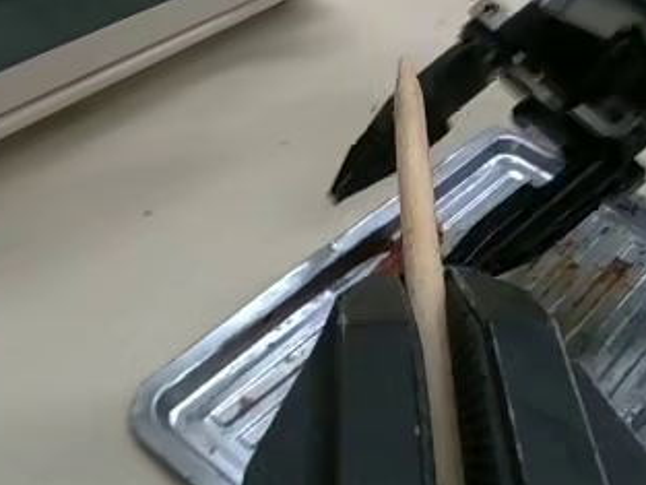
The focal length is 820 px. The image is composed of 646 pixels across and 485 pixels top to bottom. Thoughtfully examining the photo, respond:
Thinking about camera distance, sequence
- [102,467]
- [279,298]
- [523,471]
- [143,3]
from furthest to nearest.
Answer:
[143,3] → [279,298] → [102,467] → [523,471]

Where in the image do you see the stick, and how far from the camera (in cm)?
[413, 195], 11.4 cm

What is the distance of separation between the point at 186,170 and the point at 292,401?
279 mm

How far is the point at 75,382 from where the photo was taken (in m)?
0.260

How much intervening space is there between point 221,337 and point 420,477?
0.704 ft

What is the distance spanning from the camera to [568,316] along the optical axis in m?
0.290

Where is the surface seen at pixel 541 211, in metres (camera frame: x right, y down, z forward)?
(0.077, -0.011, 0.282)

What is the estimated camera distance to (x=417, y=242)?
0.339ft

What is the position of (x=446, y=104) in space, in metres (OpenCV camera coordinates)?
(0.043, -0.049, 0.285)

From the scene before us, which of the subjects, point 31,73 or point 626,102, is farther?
point 31,73

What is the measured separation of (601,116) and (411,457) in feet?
0.735

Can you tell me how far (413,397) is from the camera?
7.0 centimetres

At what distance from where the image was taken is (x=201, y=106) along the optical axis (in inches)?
14.91

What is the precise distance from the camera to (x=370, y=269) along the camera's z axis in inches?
11.93

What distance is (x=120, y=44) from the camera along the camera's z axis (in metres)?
0.357

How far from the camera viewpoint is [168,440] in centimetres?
24.3

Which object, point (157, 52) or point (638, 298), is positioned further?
point (157, 52)
